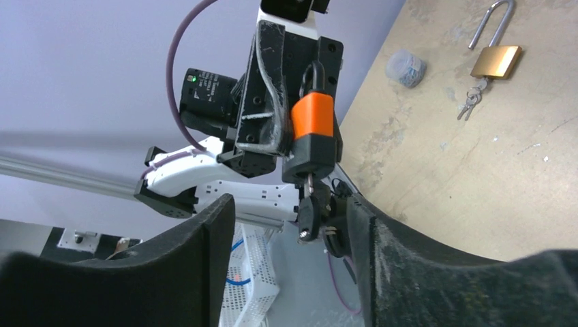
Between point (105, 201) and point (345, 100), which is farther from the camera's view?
point (105, 201)

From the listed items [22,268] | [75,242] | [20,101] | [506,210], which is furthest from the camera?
[75,242]

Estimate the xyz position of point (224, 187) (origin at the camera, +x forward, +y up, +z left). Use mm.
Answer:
(556, -36, 131)

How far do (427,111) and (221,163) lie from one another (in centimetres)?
38.6

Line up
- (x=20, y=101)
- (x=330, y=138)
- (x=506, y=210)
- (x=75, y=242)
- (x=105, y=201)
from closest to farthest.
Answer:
(x=330, y=138), (x=506, y=210), (x=20, y=101), (x=105, y=201), (x=75, y=242)

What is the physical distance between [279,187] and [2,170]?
66.6 cm

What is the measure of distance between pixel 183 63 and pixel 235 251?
68.2 centimetres

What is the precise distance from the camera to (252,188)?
56.6 cm

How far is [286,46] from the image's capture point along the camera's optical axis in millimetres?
237

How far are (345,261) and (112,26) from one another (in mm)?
695

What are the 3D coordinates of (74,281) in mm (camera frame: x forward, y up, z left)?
(45, -17, 34)

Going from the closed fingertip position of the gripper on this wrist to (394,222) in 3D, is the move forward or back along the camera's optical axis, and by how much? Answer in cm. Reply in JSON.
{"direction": "back", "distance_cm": 4.7}

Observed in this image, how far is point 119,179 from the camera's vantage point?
2.591 feet

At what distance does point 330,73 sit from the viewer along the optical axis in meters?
0.227

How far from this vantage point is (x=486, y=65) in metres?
0.441

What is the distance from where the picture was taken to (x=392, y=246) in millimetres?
83

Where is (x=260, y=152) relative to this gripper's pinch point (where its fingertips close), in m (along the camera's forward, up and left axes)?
(0.053, 0.026, 0.022)

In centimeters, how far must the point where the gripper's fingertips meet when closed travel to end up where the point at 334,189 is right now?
58.1

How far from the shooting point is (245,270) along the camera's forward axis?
1.078 metres

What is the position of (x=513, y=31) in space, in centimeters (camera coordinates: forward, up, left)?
(43.2, 20.2, -32.4)

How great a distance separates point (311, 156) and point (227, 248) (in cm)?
5.8

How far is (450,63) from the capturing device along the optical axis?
0.522m

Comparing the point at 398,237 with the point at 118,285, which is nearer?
the point at 118,285

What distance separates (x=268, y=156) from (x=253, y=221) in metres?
0.582

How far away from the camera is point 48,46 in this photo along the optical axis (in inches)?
23.71

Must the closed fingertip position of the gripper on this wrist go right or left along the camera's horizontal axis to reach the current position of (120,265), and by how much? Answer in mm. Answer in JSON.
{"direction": "left", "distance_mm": 32}

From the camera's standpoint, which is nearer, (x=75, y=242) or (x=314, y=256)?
(x=314, y=256)
